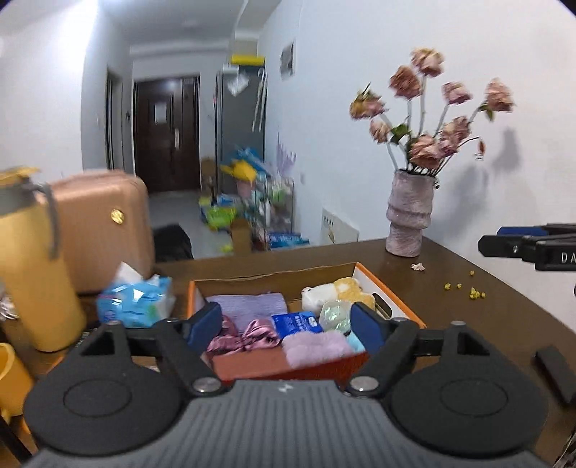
For this image, is point (103, 168) less than 20 ft away from the camera? Yes or no? -> yes
Point (103, 168) to point (489, 364), how far (feet)? -> Approximately 11.6 ft.
Estimate how far point (179, 39) lies from point (165, 67) in the physical scene. [feet] -> About 2.0 ft, straight-line.
Please determine whether point (206, 282) is closer to the camera than point (179, 39). Yes or no? -> yes
Point (94, 125) to point (154, 180), how far (feet)? -> My estimate is 6.9 ft.
distance camera point (489, 364)
[feet] -> Close to 0.2 ft.
If I'm looking through this camera, how far away is point (165, 67) (feet)? -> It's about 11.6 ft away.
